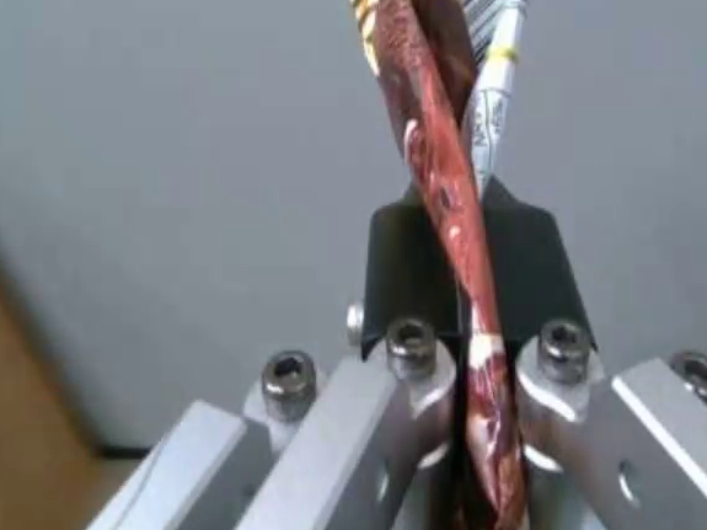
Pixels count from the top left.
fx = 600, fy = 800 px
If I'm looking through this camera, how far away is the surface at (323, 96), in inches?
18 inches.

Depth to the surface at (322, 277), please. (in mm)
568 millimeters.

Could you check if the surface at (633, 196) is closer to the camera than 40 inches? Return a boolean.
True

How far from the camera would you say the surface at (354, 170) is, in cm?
49 centimeters.

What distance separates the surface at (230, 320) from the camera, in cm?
64 centimeters.

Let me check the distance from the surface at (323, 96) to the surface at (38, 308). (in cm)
46 centimeters.

